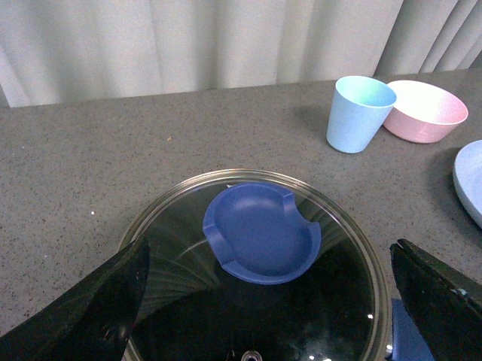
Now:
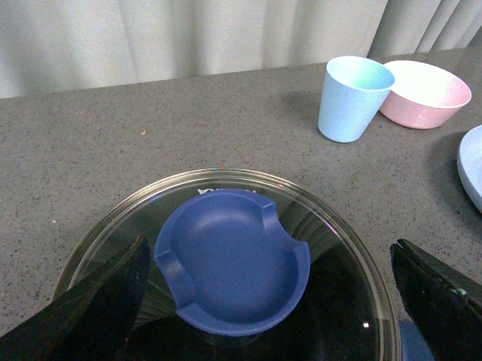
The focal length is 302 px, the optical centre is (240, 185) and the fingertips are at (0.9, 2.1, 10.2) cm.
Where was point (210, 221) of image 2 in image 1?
[242, 205]
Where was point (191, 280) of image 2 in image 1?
[230, 246]
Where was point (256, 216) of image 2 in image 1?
[278, 203]
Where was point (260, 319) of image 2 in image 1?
[281, 276]
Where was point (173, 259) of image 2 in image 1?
[216, 231]
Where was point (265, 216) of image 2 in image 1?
[285, 203]
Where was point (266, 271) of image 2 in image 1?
[286, 244]
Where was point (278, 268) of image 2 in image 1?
[296, 241]
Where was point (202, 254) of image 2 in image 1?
[237, 228]
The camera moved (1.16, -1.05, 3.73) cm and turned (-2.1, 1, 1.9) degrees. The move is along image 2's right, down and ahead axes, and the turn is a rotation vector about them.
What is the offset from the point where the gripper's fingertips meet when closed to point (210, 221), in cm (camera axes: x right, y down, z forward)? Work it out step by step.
Match in image 1: (242, 205)
Lens distortion: small
Corrected for the turn = (242, 205) rotated by (2.1, -1, -1.9) degrees = (237, 194)
Parallax in x = 237 − 210 = 27 px
Pixels from centre = 237 − 240 = -3 px
Depth = (focal length × move right − pixels from centre × move ahead) / parallax = (302 × 1.16 − (-3) × 3.73) / 27 = (350.32 − (-11.19)) / 27 = 361.51 / 27 = 13.4 cm
Right of the camera = (x − centre x) × depth / focal length = (210 − 240) × 13.4 / 302 = -1.3 cm
Down from the camera = (y − centre y) × depth / focal length = (221 − 185) × 13.4 / 302 = 1.6 cm
Offset = (right, down, depth) − fingertips = (-1.3, 1.6, 13.4) − (0.9, 2.1, 10.2) = (-2.2, -0.5, 3.2) cm
Is that point where the fingertips would close? no
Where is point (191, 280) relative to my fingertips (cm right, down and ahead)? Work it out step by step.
Match in image 1: (230, 246)
Lens distortion: small
Corrected for the turn = (230, 246) rotated by (2.1, -1, -1.9) degrees = (227, 235)
Parallax in y = 235 − 280 = -45 px
Pixels from centre = 235 − 185 = 50 px
Depth = (focal length × move down − pixels from centre × move ahead) / parallax = (302 × (-1.05) − 50 × 3.73) / (-45) = (-317.1 − 186.5) / (-45) = -503.6 / (-45) = 11.2 cm
Right of the camera = (x − centre x) × depth / focal length = (191 − 240) × 11.2 / 302 = -1.8 cm
Down from the camera = (y − centre y) × depth / focal length = (280 − 185) × 11.2 / 302 = 3.5 cm
Offset = (right, down, depth) − fingertips = (-1.8, 3.5, 11.2) − (0.9, 2.1, 10.2) = (-2.7, 1.4, 1.0) cm
Is that point where the fingertips would close? no
